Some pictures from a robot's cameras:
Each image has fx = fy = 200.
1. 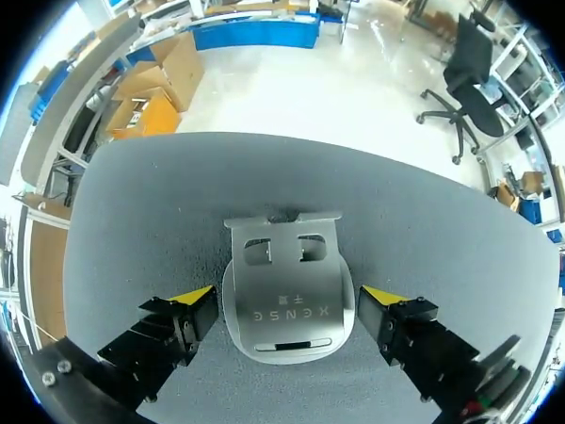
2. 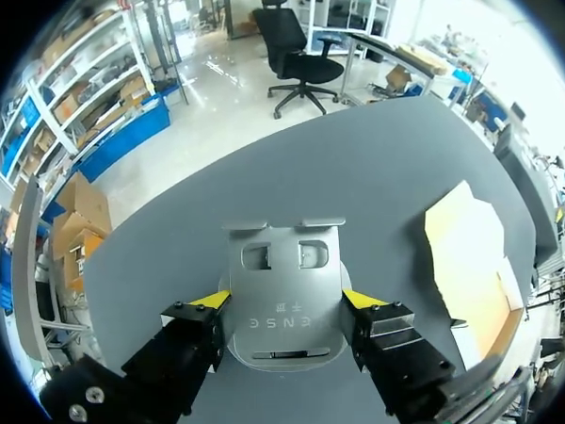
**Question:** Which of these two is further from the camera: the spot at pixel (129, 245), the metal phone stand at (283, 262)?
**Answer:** The spot at pixel (129, 245)

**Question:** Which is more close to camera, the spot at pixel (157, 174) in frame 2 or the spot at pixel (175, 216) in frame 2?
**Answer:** The spot at pixel (175, 216) in frame 2

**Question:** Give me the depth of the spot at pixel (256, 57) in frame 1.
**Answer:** 122.8 centimetres

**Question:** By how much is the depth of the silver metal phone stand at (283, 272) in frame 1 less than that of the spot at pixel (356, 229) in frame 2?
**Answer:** 16.1 centimetres

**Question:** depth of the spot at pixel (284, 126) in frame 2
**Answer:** 148.0 centimetres

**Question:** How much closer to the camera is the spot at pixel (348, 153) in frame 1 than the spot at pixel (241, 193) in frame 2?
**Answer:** 15.0 centimetres

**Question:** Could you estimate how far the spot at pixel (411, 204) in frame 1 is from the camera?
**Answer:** 13.5 centimetres

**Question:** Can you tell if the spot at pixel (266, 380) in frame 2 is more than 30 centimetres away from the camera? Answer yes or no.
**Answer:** No

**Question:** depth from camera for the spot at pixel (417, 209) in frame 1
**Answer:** 13.4 centimetres

